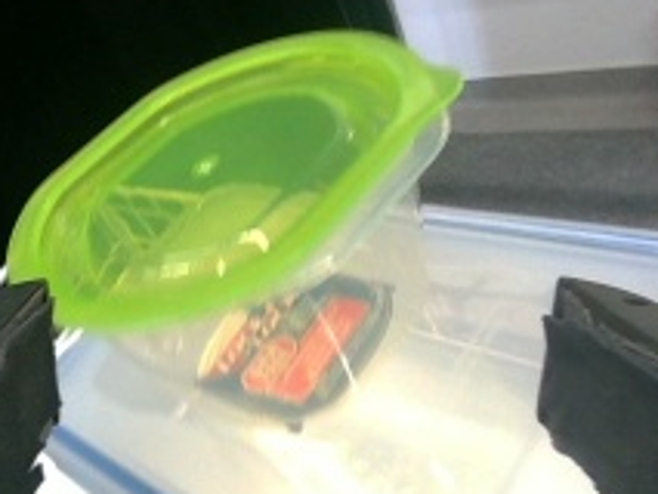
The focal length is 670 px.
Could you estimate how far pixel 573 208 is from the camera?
5.016 ft

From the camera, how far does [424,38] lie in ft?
6.266

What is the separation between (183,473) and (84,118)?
49.51 inches

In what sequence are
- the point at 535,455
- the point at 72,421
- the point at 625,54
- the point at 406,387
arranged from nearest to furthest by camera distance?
the point at 535,455, the point at 406,387, the point at 72,421, the point at 625,54

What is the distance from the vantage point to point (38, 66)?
1.206 m

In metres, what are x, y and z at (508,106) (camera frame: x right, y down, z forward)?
(0.459, -0.366, 1.854)

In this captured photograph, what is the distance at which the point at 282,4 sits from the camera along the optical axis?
1.386 m

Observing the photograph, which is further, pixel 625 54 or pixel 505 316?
pixel 625 54

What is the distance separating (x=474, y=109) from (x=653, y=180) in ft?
1.760

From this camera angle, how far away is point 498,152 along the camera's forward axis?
1.758m

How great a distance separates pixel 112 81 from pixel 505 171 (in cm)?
94.4

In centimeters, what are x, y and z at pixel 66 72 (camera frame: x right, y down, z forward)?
(-50.7, -33.7, 125.5)

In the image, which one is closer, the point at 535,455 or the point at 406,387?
the point at 535,455

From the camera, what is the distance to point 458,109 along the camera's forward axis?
191.6 cm

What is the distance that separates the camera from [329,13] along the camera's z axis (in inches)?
53.17

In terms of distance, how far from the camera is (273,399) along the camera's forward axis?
0.591 ft

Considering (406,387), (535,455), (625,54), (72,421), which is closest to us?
(535,455)

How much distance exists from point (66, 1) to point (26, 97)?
198 mm

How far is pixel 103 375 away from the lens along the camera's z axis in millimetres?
213

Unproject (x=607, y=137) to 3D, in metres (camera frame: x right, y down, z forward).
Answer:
(0.634, -0.252, 1.661)

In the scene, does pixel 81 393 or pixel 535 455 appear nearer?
pixel 535 455

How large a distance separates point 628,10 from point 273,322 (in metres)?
1.632

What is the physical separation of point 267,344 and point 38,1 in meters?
1.213
